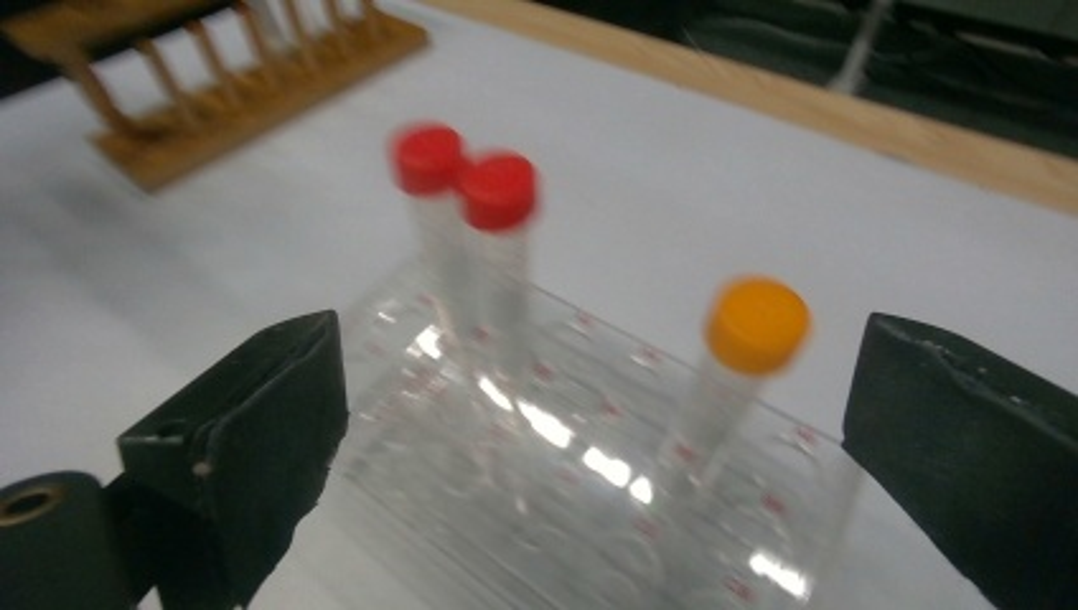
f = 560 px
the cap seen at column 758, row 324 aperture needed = 0.7 in.
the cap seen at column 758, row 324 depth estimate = 4.6 in.
